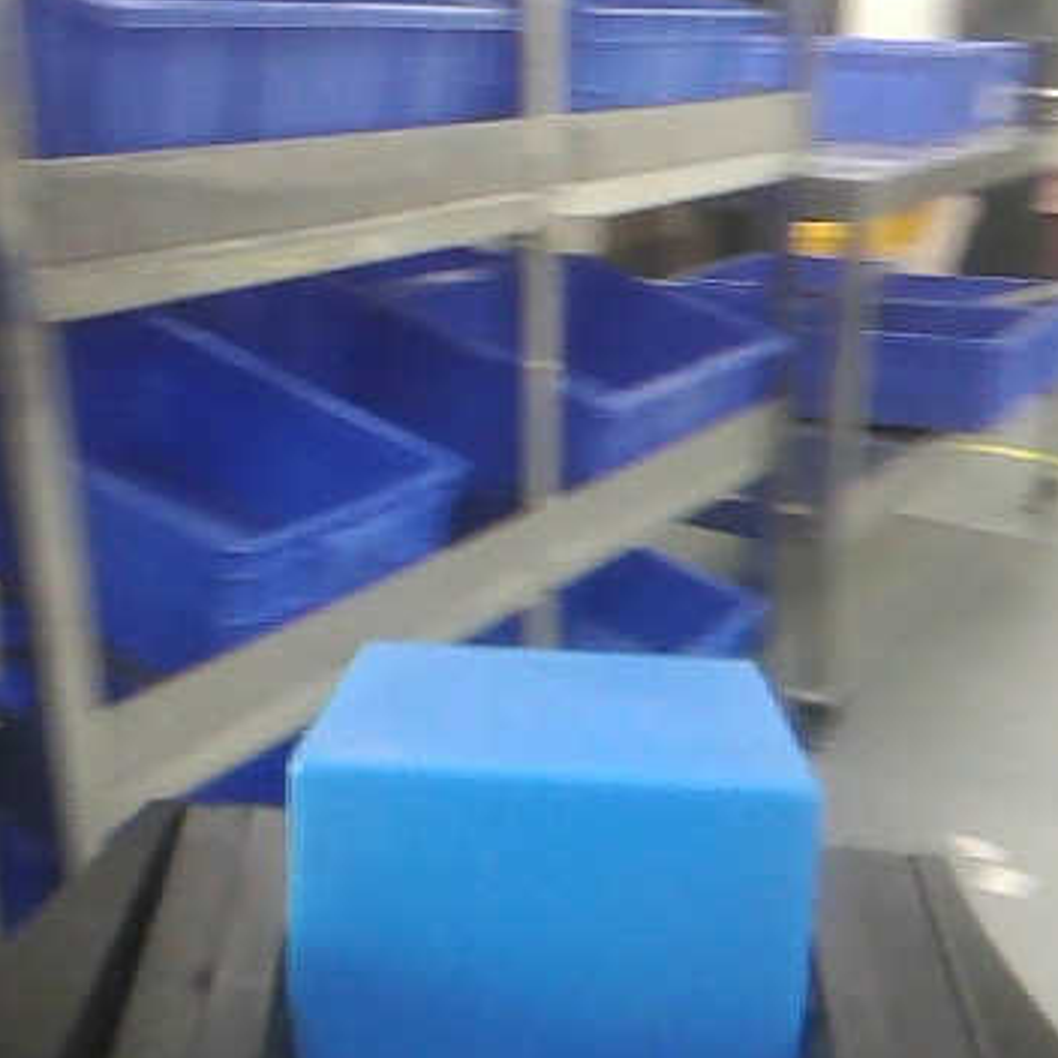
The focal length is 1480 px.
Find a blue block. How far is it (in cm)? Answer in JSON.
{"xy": [557, 849], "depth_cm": 9.3}
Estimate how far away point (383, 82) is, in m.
1.317
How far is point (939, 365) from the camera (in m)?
2.808
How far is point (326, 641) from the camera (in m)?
1.392
